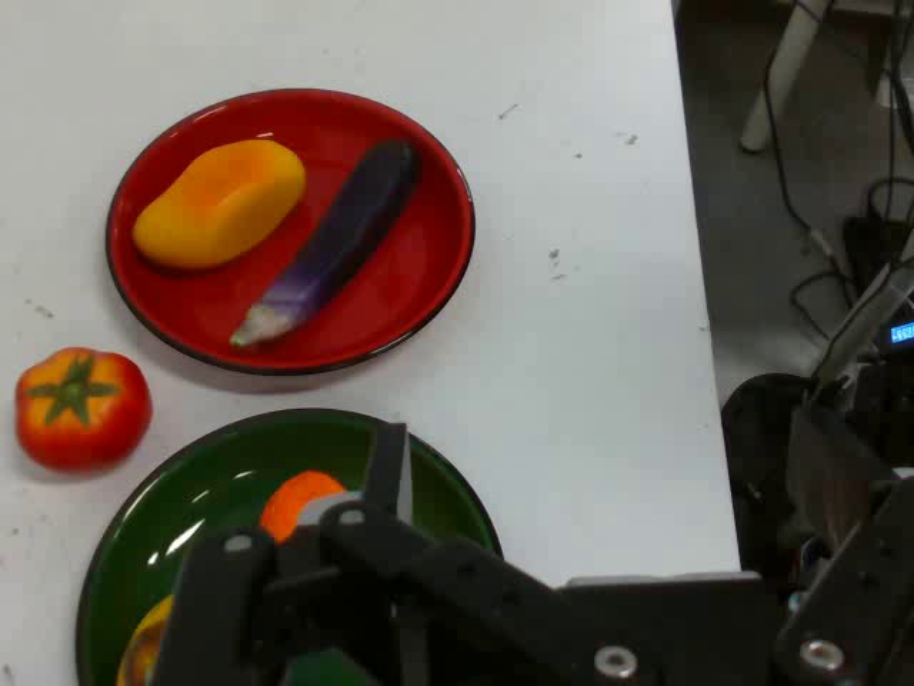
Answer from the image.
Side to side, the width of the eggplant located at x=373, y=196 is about 0.038 m.
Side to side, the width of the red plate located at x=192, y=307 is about 0.246 m.
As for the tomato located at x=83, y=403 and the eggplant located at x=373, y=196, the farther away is the eggplant.
